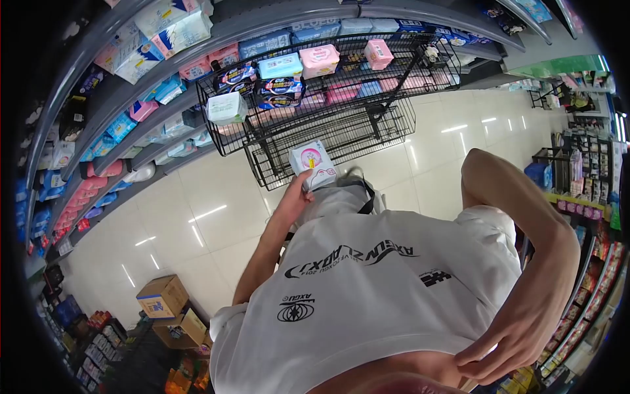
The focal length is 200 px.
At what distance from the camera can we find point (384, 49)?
1.641ft

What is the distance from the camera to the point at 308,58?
46.1cm

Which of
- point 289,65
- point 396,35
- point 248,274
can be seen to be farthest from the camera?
point 396,35

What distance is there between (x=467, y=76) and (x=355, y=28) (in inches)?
59.92

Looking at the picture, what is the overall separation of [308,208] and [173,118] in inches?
29.56

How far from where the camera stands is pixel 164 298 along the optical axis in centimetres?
112.7

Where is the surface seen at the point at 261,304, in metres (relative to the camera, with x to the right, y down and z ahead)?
(-0.097, 0.157, 0.260)

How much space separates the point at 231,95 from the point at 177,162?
109.4 centimetres

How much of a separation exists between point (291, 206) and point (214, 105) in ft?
1.128

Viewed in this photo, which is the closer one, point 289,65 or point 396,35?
point 289,65

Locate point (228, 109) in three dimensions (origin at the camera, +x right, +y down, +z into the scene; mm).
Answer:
(-257, -233, 447)

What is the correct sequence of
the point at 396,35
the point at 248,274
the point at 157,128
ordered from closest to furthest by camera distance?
the point at 248,274 → the point at 396,35 → the point at 157,128

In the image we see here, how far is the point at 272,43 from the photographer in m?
0.449

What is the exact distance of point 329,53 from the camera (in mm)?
463

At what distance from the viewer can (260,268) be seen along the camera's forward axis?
0.419 m

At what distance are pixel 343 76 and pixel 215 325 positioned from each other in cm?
134.7

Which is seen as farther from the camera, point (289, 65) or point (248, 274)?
point (289, 65)

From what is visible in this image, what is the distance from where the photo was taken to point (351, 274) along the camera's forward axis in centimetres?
25.6

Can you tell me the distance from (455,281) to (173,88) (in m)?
0.810

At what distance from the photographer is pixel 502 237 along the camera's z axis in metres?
0.200

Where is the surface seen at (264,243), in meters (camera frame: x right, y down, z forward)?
(-0.141, 0.101, 0.437)

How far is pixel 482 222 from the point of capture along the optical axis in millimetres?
220

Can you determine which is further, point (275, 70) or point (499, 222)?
point (275, 70)
